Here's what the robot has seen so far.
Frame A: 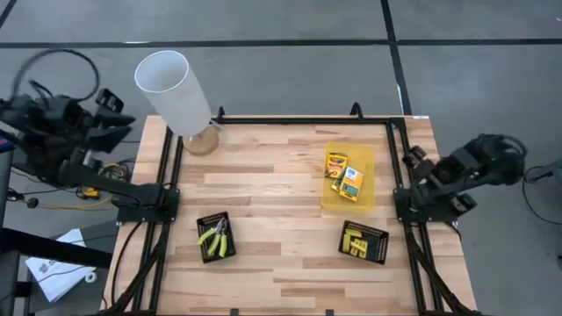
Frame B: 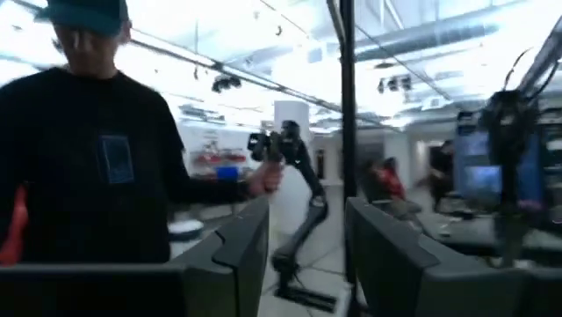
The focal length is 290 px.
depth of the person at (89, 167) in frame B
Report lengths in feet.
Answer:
1.8 ft.
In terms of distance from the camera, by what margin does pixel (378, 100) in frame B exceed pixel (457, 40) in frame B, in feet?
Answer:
2.4 ft.
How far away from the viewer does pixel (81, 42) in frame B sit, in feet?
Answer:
1.8 ft.
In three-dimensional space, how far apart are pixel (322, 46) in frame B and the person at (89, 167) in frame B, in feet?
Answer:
12.8 ft.
